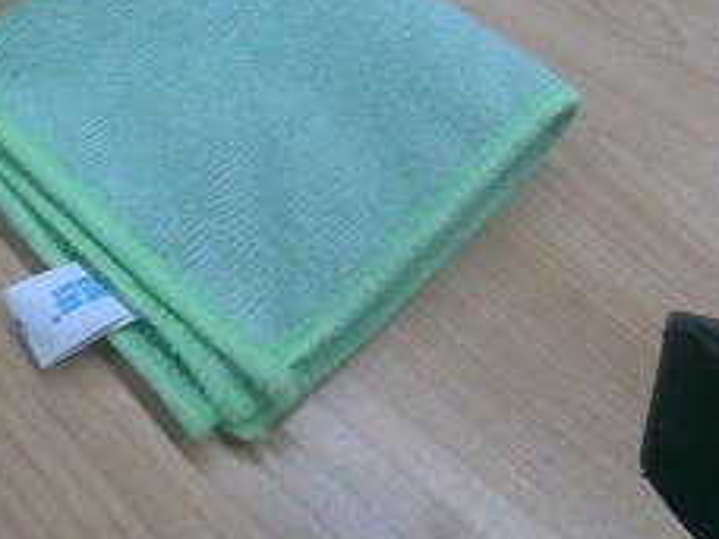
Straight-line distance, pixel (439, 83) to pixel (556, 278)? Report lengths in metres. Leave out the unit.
0.056
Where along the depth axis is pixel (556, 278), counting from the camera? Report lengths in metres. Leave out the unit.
0.180
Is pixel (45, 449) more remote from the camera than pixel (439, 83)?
no
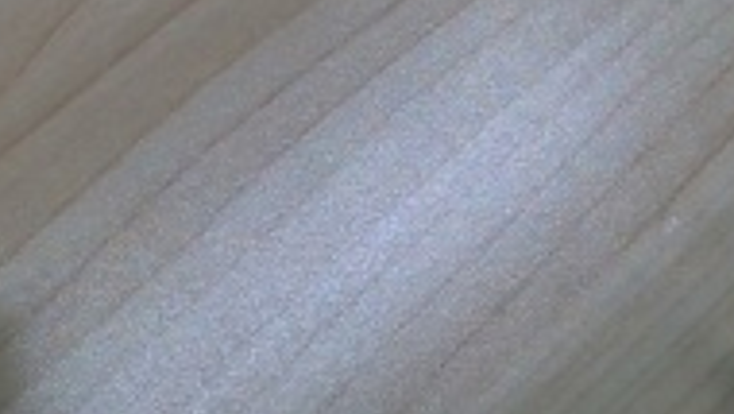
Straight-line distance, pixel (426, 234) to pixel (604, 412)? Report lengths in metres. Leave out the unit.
0.030
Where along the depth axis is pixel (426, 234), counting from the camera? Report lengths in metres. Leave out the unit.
0.106
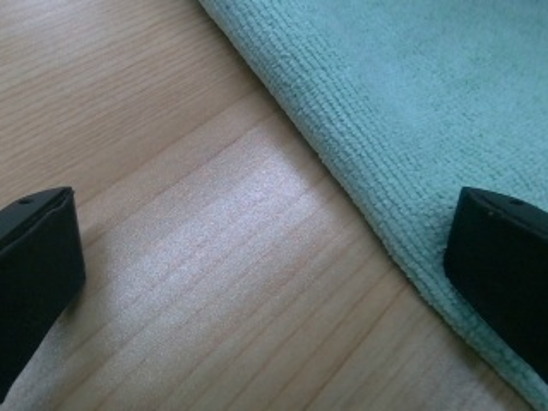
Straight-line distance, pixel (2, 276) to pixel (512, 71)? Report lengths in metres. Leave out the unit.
0.153
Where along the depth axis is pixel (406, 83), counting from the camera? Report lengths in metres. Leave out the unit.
0.116
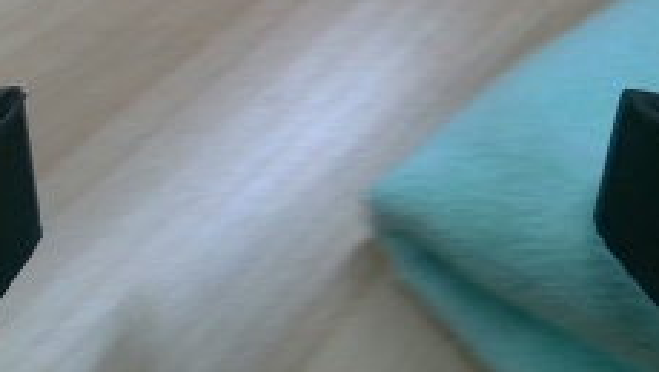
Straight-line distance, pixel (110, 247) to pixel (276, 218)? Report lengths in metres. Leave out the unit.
0.039
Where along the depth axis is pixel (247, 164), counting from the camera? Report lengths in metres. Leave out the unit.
0.153
